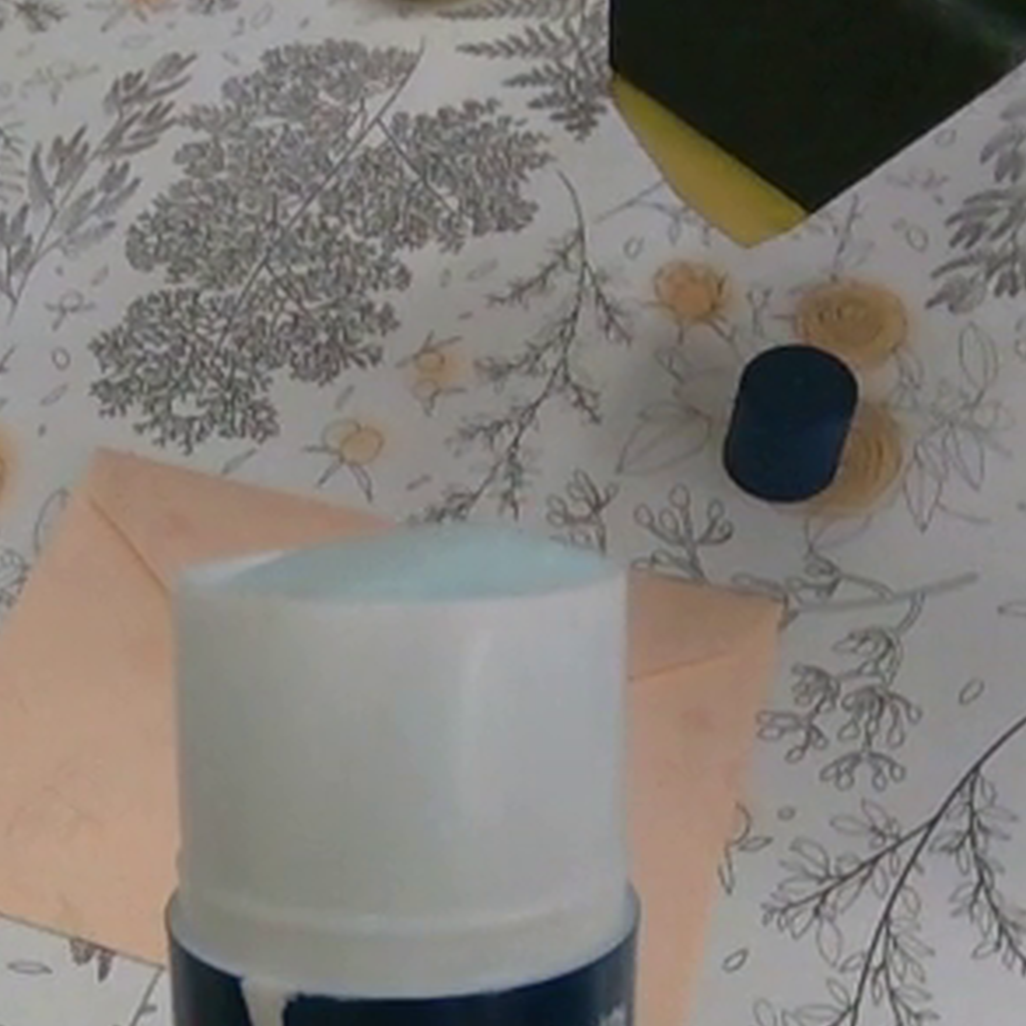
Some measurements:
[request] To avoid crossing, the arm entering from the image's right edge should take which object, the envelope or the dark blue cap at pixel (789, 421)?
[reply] the dark blue cap
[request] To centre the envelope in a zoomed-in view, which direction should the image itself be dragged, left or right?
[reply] right
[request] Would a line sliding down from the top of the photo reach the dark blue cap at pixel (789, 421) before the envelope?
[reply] yes
